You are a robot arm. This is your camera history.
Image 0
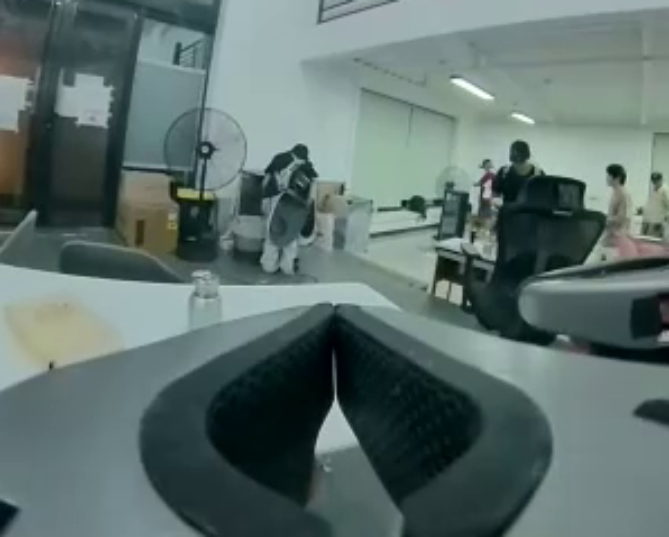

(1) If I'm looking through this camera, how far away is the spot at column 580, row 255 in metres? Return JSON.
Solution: {"estimate_m": 1.60}
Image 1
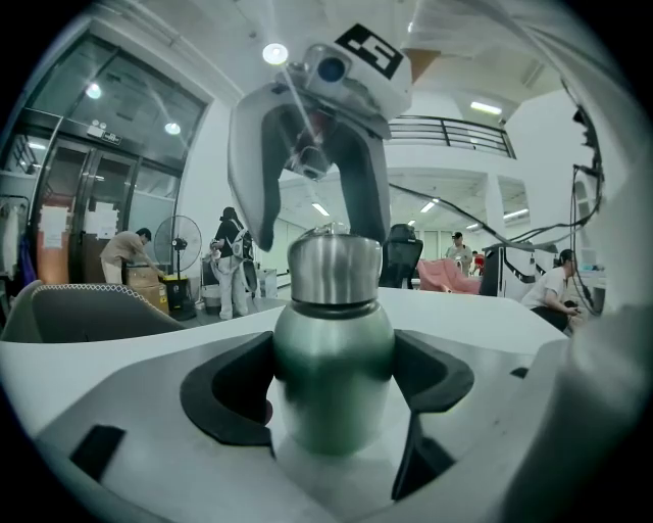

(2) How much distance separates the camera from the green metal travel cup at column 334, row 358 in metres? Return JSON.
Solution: {"estimate_m": 0.07}
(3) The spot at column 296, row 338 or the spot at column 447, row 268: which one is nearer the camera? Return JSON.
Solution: {"estimate": "spot at column 296, row 338"}
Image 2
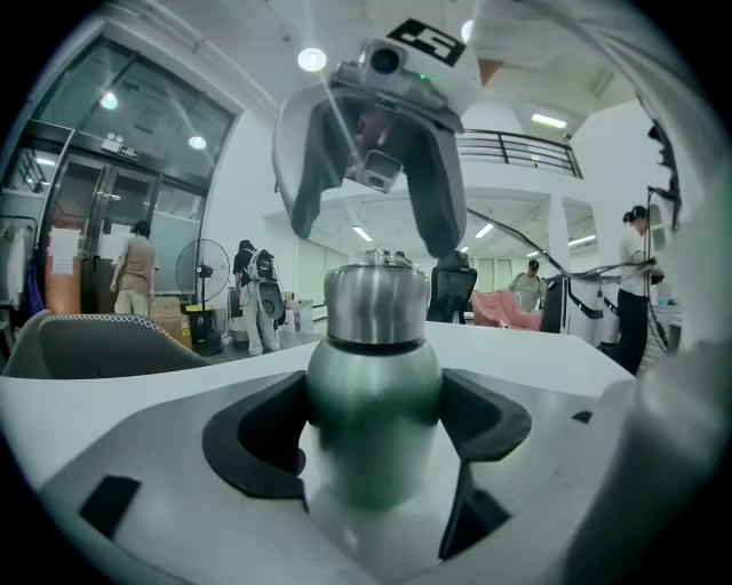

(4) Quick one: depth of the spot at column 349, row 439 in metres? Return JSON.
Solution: {"estimate_m": 0.07}
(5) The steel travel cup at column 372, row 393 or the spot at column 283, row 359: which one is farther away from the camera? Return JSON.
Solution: {"estimate": "spot at column 283, row 359"}
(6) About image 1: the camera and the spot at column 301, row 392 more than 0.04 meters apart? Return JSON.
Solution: {"estimate": true}
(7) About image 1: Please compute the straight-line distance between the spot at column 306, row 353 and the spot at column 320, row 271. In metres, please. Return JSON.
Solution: {"estimate_m": 0.04}
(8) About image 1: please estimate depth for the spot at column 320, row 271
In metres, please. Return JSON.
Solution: {"estimate_m": 0.07}
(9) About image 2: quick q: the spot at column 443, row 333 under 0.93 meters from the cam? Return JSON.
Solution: {"estimate": true}
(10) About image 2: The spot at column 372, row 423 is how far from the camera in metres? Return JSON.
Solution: {"estimate_m": 0.07}
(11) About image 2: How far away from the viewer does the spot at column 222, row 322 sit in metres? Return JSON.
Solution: {"estimate_m": 2.15}
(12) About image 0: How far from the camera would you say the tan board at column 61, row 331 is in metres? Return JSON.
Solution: {"estimate_m": 0.63}
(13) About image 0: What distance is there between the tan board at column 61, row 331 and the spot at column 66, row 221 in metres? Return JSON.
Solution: {"estimate_m": 3.40}
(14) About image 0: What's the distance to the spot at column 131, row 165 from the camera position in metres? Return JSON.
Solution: {"estimate_m": 3.25}
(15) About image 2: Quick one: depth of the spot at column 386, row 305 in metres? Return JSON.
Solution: {"estimate_m": 0.08}
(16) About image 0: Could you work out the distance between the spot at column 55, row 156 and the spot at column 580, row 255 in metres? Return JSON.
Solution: {"estimate_m": 4.44}
